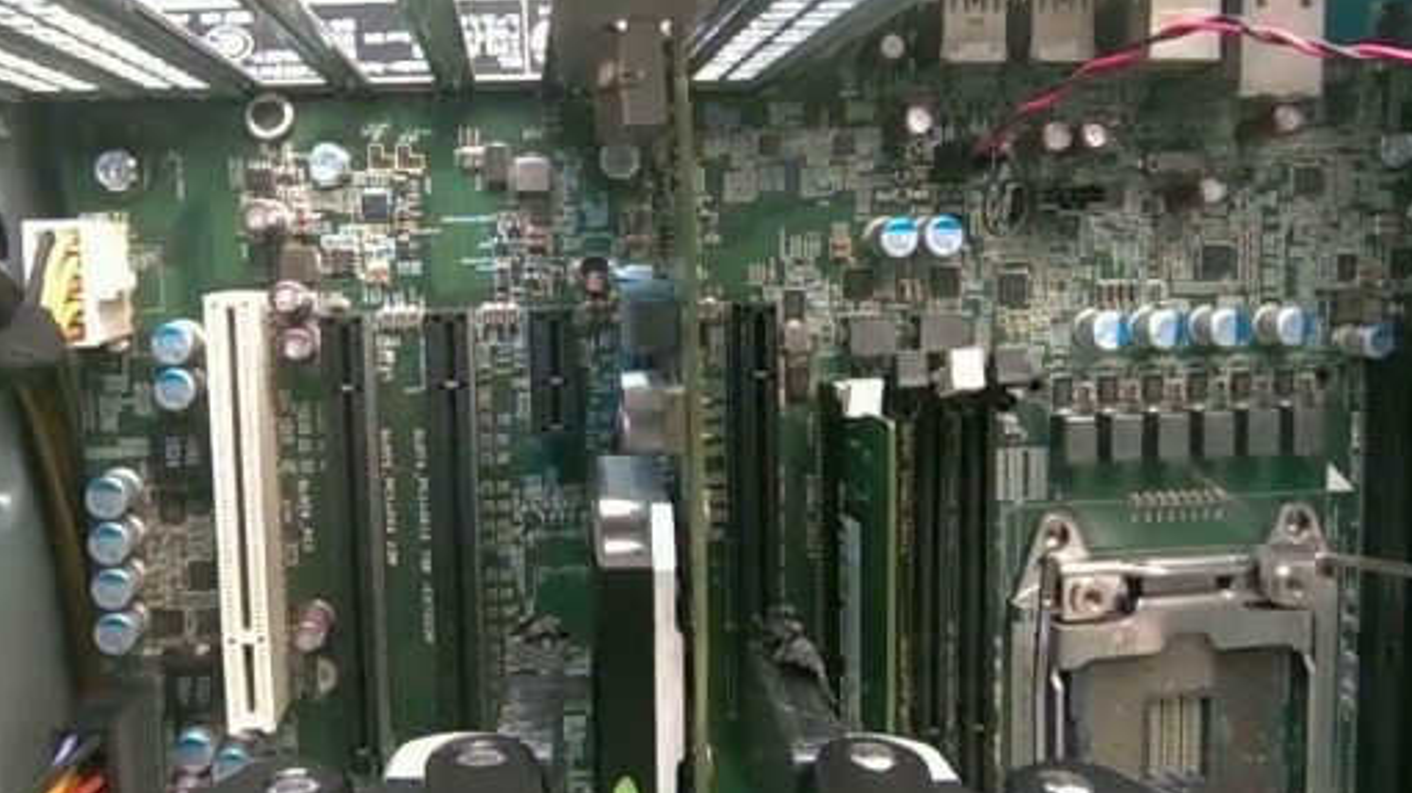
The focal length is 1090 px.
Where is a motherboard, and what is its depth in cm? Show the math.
Pixel: (990, 385)
Edges: (96, 556), (1359, 447)
Apparent span = √((1359 − 96)² + (556 − 447)²) = 1268 px
True span ≈ 27.0 cm
Depth = focal length × true span / apparent span = 1090 × 27.0 / 1268 = 23.2 cm
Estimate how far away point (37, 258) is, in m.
0.190
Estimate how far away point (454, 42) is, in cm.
17.2
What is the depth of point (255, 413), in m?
0.210
